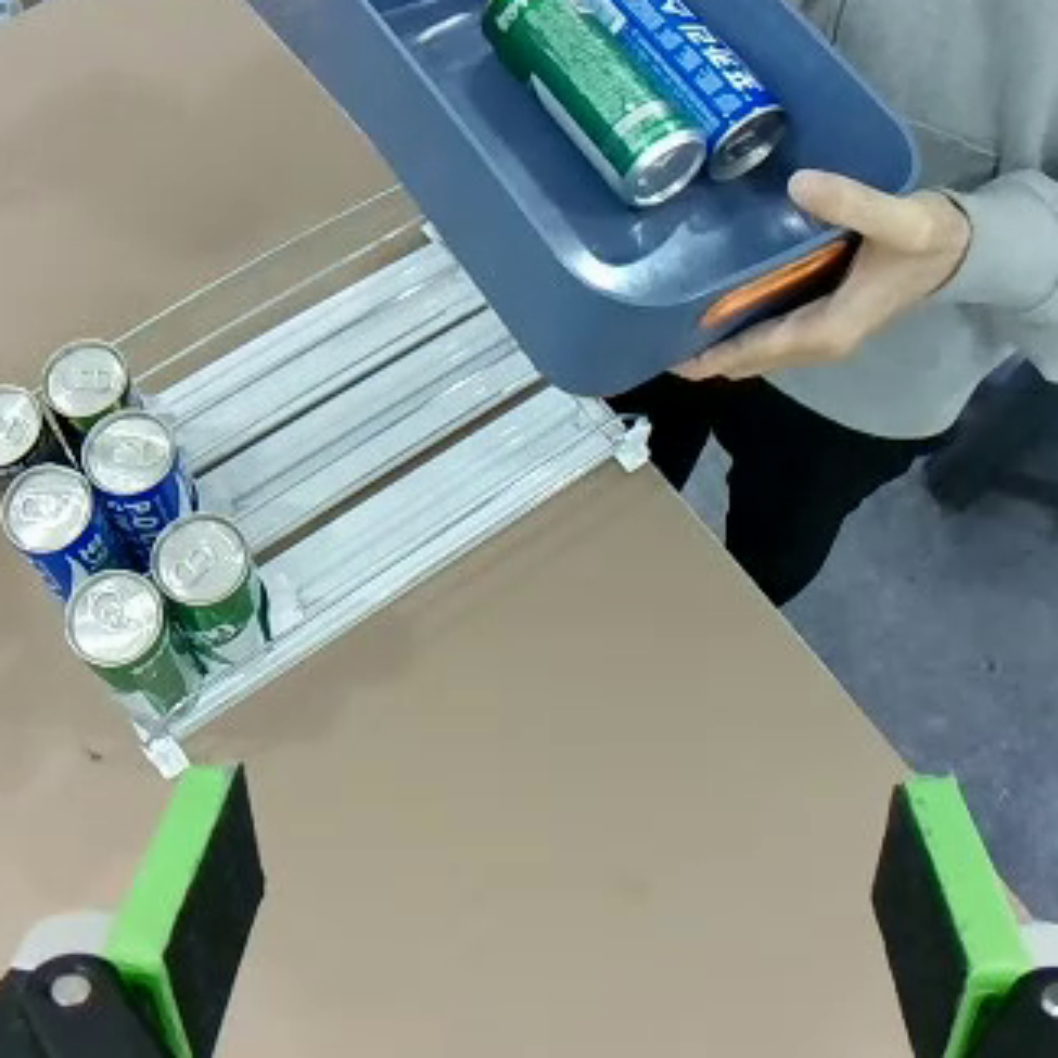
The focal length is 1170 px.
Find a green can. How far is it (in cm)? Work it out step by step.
Pixel: (633, 135)
Edge pixels: (557, 119), (627, 55)
Apparent size = sqrt((627 - 557)**2 + (119 - 55)**2) = 95 px
Actual size ~ 4.8 cm
Depth = focal length * actual size / apparent size = 1170 * 4.8 / 95 = 59.1 cm
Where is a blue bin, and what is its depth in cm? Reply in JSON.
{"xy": [620, 323], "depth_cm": 48.8}
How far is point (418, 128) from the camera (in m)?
0.539
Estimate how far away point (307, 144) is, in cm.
88.4
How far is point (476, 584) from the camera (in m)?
0.741
